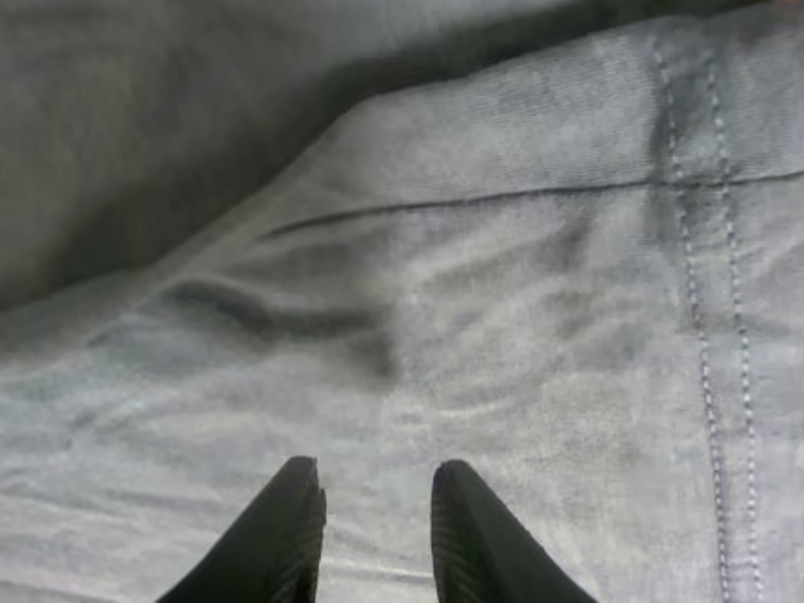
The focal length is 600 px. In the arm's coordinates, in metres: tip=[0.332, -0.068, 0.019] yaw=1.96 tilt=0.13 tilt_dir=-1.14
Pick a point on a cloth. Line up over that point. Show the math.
Cloth: pixel (524, 288)
Spot straight below the gripper: (390, 395)
Error right in the picture ~ 0.023 m
Error up in the picture ~ 0.025 m
Picture right, in the arm's axes = (cos(yaw), sin(yaw)) = (cos(1.96), sin(1.96)) = (-0.379, 0.925)
Picture up, in the arm's axes = (-sin(yaw), cos(yaw)) = (-0.925, -0.379)
Move = error right * picture right + error up * picture up = 0.023 * (-0.379, 0.925) + 0.025 * (-0.925, -0.379) = (-0.032, 0.012) m
Goal = tip + move = (0.332, -0.068) + (-0.032, 0.012) = (0.300, -0.056) m
Length of the move = sqrt((-0.032)**2 + 0.012**2) = 0.034 m
Lined up before moving (within 0.02 m)? 0.034 >= 0.02, so no
